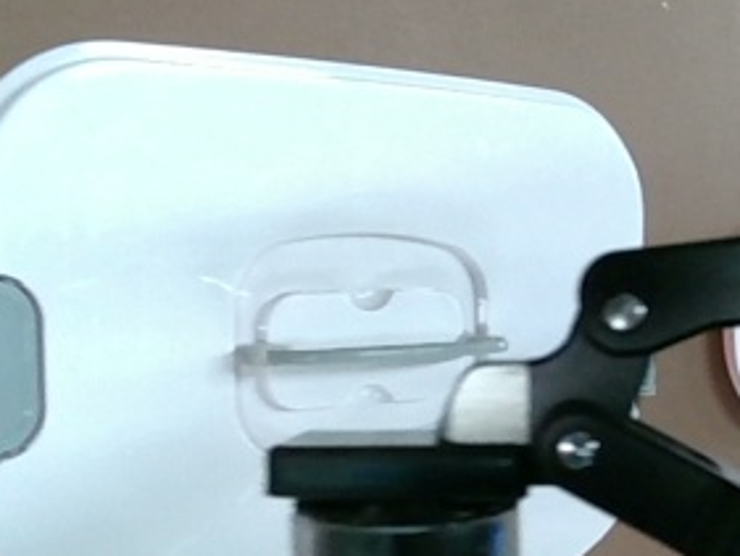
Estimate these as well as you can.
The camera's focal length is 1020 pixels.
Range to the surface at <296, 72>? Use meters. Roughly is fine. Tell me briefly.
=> From the lens, the surface at <296, 72> is about 0.42 meters away.
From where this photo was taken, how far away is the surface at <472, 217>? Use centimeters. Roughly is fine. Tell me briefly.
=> From the lens, the surface at <472, 217> is about 47 centimeters away.
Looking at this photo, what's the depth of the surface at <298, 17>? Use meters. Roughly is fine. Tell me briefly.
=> The surface at <298, 17> appears at a camera distance of 0.59 meters.
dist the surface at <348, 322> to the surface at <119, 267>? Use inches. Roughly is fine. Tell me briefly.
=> The distance of the surface at <348, 322> from the surface at <119, 267> is about 4 inches.
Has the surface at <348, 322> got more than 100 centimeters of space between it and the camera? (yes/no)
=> No
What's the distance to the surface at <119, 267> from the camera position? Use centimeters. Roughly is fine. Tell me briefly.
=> In this image, the depth of the surface at <119, 267> is roughly 39 centimeters.
